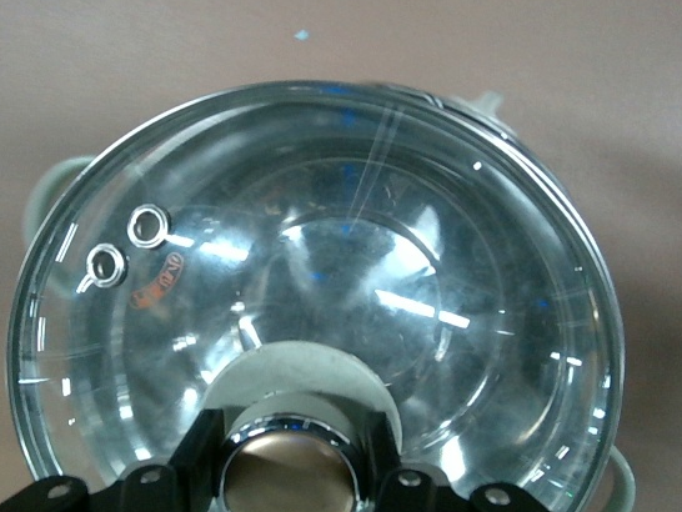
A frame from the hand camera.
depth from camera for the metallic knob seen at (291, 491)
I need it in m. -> 0.132 m.
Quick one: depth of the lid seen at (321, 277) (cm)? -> 20.5 cm.
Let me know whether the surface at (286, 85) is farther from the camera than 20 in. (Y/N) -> N.
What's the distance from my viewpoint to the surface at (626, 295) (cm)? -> 32.7 cm.
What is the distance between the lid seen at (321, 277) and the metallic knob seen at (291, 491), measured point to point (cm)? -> 9.2 cm.
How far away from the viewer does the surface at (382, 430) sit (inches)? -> 5.7 in.
